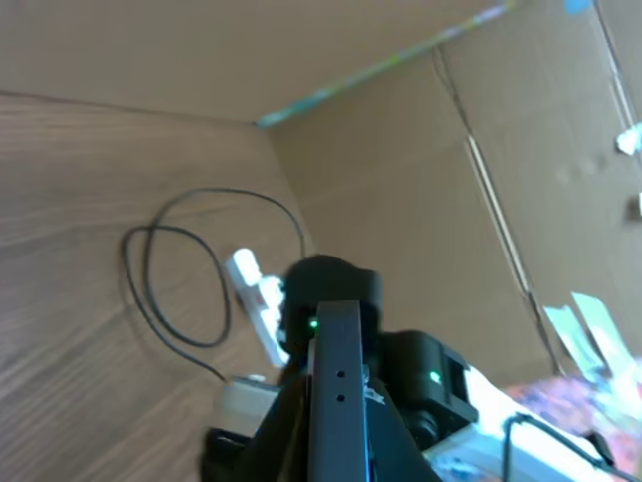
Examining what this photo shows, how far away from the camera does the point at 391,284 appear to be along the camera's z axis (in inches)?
41.83

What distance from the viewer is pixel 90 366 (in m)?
0.450

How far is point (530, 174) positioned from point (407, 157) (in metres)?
0.272

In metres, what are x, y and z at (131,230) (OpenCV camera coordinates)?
(-0.241, -0.013, 0.565)

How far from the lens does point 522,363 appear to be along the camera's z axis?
100.5 cm

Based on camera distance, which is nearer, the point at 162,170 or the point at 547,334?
the point at 162,170

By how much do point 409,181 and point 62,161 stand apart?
70.8 cm

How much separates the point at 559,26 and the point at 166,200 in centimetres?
83.7

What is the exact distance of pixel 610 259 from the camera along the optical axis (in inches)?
35.62

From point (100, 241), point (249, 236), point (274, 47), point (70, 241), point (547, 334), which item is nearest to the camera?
point (70, 241)

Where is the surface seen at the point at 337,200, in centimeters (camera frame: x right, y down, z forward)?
(4.2, -10.0, 106.5)

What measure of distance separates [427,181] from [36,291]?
789 mm

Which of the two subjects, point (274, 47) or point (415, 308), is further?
point (415, 308)

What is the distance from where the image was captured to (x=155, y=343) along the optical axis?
53.7 centimetres

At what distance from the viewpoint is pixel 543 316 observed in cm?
96.9

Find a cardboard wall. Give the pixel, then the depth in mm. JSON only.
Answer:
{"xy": [450, 174], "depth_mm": 974}

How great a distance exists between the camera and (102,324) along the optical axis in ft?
1.573

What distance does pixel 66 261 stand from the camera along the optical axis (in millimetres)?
467
